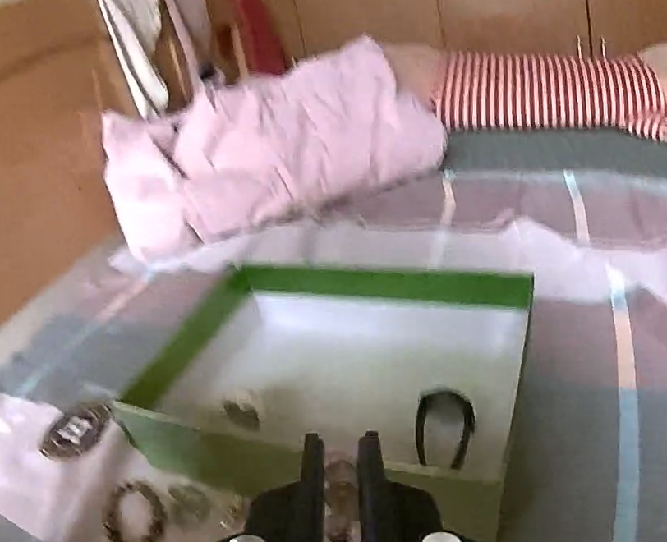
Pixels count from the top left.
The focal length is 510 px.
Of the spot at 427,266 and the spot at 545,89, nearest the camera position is the spot at 427,266.
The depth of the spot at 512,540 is 0.26 m.
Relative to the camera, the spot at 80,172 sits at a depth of 0.74 m.
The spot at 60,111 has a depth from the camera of 0.69 m.
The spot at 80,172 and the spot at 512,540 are 0.78 m apart.
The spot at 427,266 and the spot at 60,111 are 0.61 m apart.
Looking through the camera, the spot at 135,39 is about 0.81 m away.
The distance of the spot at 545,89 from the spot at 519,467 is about 0.91 m.
